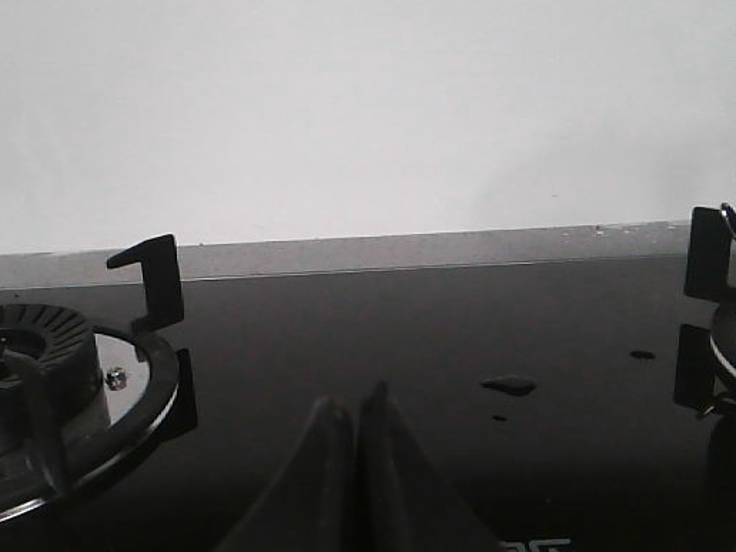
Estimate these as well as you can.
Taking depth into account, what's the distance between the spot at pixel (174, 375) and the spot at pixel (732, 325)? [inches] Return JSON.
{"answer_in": 11.0}
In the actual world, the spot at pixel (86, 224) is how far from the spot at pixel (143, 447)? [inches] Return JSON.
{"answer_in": 12.4}
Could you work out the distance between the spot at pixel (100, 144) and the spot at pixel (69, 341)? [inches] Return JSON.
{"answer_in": 10.4}
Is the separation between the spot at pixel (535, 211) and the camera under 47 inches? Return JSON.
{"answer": true}
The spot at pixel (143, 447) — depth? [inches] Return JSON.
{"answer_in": 12.0}
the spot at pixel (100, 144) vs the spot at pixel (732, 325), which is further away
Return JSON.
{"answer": "spot at pixel (100, 144)"}
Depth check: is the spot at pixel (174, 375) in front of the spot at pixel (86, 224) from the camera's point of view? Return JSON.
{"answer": true}
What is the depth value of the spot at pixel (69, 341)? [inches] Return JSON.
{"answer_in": 12.8}
